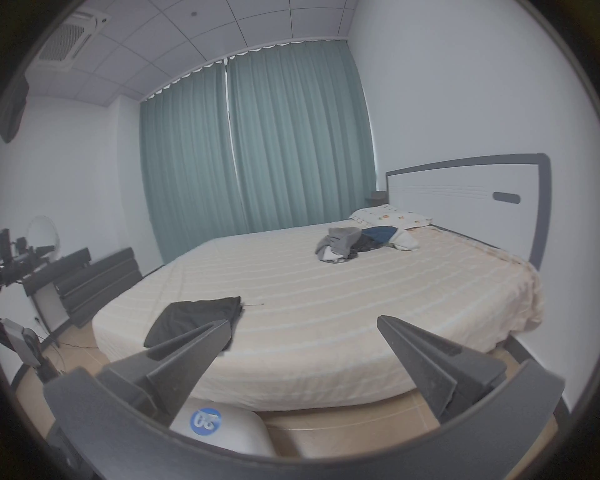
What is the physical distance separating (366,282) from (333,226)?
95.1cm

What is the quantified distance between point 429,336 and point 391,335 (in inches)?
0.90

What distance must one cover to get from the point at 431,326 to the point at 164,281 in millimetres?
1177

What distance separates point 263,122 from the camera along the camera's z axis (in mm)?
1653

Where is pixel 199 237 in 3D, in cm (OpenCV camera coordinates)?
(-140.5, -3.4, 206.4)

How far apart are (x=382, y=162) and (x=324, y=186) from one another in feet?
2.39

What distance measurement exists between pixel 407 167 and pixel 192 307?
170.9 cm

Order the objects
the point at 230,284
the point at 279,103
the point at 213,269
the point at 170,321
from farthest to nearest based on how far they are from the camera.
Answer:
the point at 279,103 > the point at 213,269 > the point at 230,284 > the point at 170,321

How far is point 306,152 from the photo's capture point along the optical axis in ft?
5.79

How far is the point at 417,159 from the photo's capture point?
1008mm

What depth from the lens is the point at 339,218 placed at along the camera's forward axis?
198.9 cm

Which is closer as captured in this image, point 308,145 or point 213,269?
point 213,269

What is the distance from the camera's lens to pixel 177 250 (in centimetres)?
211.4

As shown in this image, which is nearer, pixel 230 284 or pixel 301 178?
pixel 230 284

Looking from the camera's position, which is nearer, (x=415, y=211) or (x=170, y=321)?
(x=170, y=321)

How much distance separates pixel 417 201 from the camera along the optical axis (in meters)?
1.11

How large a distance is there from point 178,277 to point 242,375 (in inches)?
29.94

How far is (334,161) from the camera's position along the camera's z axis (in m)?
1.79

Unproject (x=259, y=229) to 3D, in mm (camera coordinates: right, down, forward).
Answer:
(-517, -134, 2039)

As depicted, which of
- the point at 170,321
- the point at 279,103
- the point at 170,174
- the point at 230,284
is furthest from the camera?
the point at 170,174

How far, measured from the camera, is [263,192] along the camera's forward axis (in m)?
1.91

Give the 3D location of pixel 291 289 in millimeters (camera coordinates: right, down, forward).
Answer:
(-32, 182, 588)

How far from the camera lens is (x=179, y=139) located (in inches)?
65.99
